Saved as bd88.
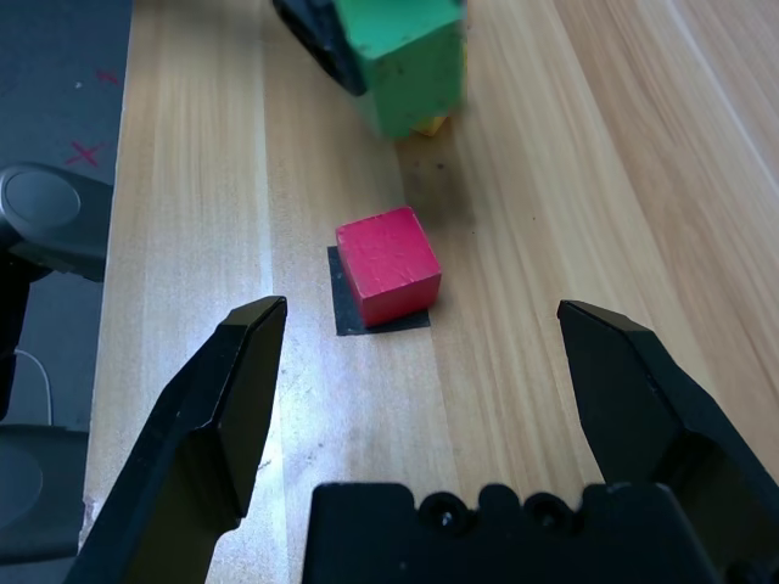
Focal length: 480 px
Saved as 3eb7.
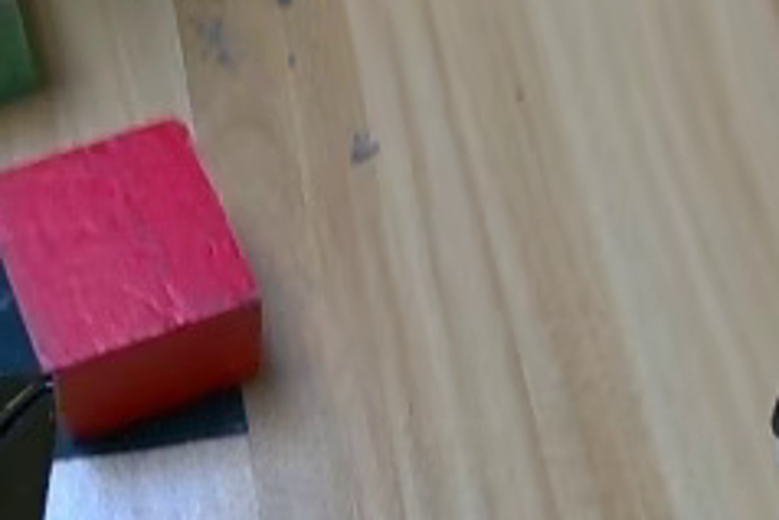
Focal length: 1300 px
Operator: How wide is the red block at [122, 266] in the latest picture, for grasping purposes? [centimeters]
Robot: 4.0 centimeters
